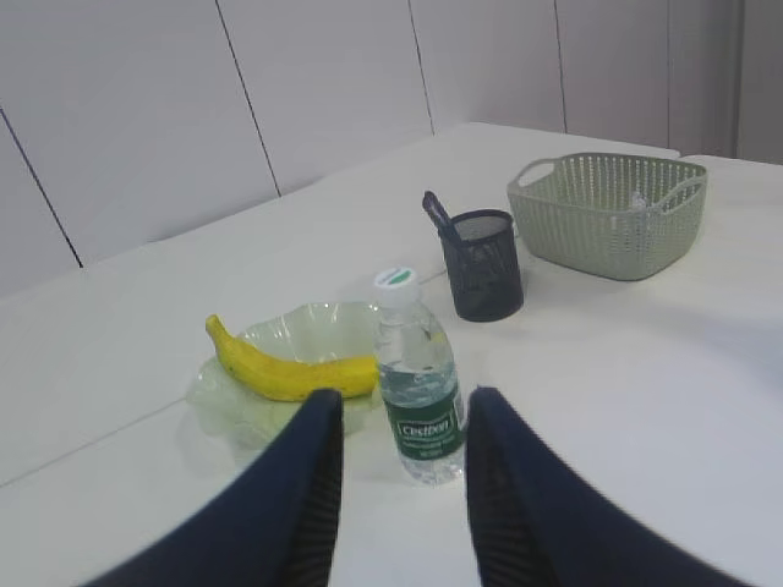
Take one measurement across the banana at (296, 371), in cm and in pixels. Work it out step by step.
Real size ≈ 16.7 cm
Edge pixels: (216, 350), (371, 391)
Size in pixels = √((371 − 216)² + (391 − 350)²) = 160 px
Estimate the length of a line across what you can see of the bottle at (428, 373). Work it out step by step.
Real size ≈ 5.5 cm
Edge pixels: (381, 383), (454, 368)
Size in pixels = √((454 − 381)² + (383 − 368)²) = 75 px
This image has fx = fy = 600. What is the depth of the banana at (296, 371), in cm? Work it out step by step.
Distance = focal length × real size ÷ size in pixels = 600 × 16.7 ÷ 160 = 62.6 cm
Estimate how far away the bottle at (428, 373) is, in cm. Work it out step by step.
Distance = focal length × real size ÷ size in pixels = 600 × 5.5 ÷ 75 = 44.0 cm
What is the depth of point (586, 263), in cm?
69.9
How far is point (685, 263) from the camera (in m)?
0.68
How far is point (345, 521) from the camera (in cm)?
46.3
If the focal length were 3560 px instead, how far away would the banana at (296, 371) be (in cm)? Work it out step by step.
Distance = focal length × real size ÷ size in pixels = 3560 × 16.7 ÷ 160 = 371.6 cm
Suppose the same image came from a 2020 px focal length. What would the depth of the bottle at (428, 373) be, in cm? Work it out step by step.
Distance = focal length × real size ÷ size in pixels = 2020 × 5.5 ÷ 75 = 148.1 cm
